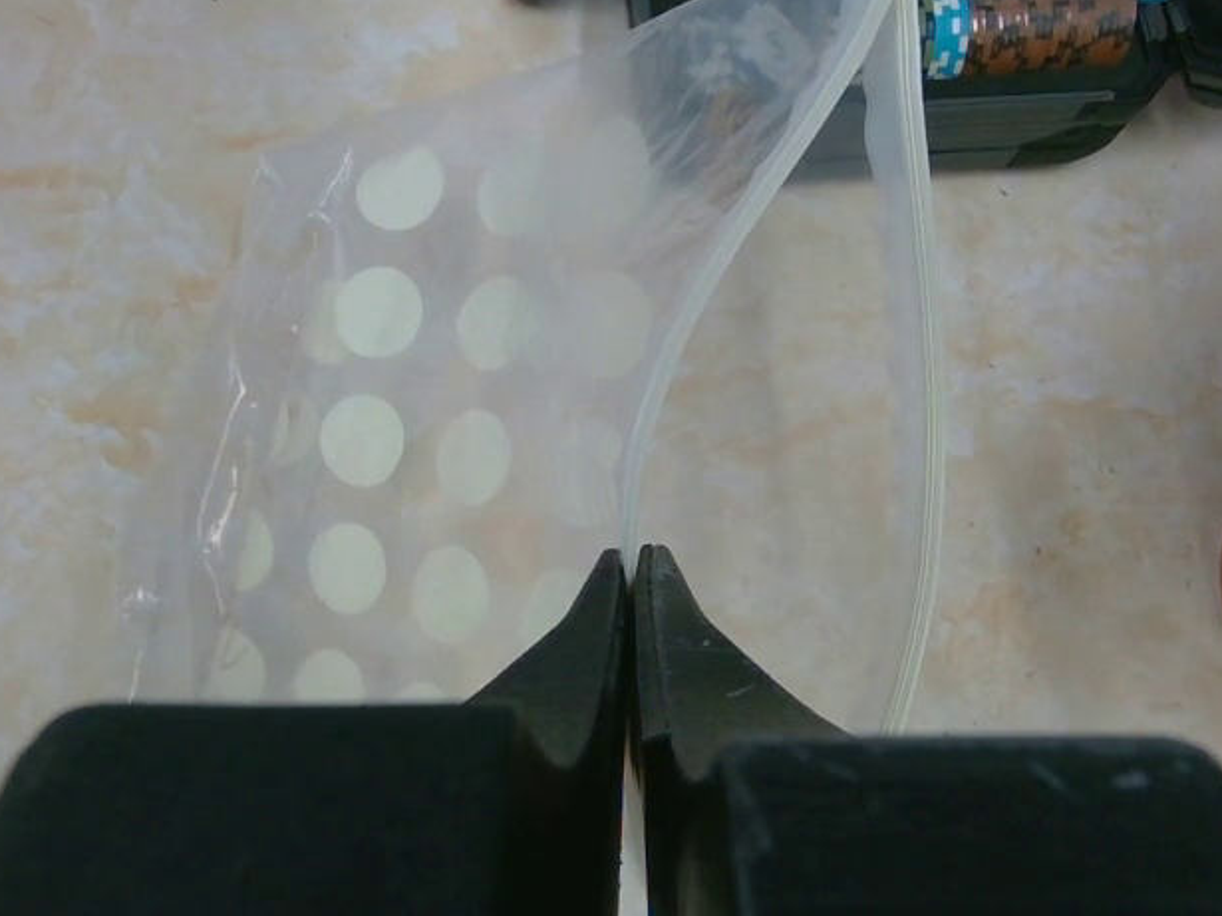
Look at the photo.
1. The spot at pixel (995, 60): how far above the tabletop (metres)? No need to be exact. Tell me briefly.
The spot at pixel (995, 60) is 0.06 metres above the tabletop.
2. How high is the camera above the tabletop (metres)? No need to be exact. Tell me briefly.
The lens's height over the tabletop is 0.33 metres.
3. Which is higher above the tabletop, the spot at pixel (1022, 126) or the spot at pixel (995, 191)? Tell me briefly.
The one that's higher is the spot at pixel (1022, 126).
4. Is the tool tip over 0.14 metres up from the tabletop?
Yes
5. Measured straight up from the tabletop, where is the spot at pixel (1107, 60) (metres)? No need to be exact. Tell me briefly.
The spot at pixel (1107, 60) is 0.05 metres above the tabletop.
